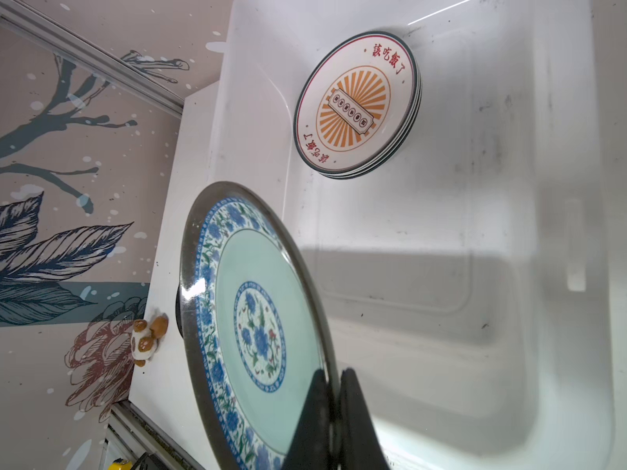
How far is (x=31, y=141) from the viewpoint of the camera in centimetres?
57.5

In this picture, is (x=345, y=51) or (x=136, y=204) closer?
(x=345, y=51)

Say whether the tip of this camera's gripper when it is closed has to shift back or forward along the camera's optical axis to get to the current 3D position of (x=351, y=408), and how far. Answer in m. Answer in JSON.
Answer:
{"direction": "back", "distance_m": 0.022}

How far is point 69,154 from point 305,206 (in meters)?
0.575

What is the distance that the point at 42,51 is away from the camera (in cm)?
58.1

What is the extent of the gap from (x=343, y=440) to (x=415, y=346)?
0.779 ft

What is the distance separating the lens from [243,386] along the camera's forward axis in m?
0.163

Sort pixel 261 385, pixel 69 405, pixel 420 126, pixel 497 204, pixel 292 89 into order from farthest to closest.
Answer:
pixel 69 405 > pixel 292 89 > pixel 420 126 > pixel 497 204 > pixel 261 385

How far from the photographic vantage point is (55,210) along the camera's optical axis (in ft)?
1.985

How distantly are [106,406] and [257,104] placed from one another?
29.86 inches

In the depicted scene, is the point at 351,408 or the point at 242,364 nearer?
the point at 351,408

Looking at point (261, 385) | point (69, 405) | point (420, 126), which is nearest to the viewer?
point (261, 385)

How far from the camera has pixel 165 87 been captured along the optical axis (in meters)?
0.716

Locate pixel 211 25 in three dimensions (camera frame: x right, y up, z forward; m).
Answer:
(-0.191, 0.373, 0.514)

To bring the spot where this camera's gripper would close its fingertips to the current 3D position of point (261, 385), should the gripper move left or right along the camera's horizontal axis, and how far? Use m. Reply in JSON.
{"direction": "left", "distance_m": 0.034}

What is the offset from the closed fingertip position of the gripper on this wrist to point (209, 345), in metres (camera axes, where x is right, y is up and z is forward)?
(-0.076, -0.021, 0.091)

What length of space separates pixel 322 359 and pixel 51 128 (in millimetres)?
786

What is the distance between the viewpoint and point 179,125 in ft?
2.586

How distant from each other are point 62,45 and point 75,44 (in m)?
0.022

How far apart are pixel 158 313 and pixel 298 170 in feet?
1.534

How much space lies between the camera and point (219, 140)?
0.309 m

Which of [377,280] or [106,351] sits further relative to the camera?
[106,351]

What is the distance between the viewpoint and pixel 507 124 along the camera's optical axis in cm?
24.6

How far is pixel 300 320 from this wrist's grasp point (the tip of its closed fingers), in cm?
2.9

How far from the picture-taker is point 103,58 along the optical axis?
2.073 feet

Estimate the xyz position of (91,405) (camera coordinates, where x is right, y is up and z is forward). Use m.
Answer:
(-0.505, -0.367, 0.658)

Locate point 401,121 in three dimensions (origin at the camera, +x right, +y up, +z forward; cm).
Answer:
(9.9, 11.9, 28.6)
